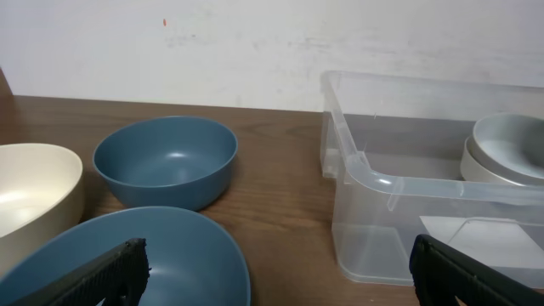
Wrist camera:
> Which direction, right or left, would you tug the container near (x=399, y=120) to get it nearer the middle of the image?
left
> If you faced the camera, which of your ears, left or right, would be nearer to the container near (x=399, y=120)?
left
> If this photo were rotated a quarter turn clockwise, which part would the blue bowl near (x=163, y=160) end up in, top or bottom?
top
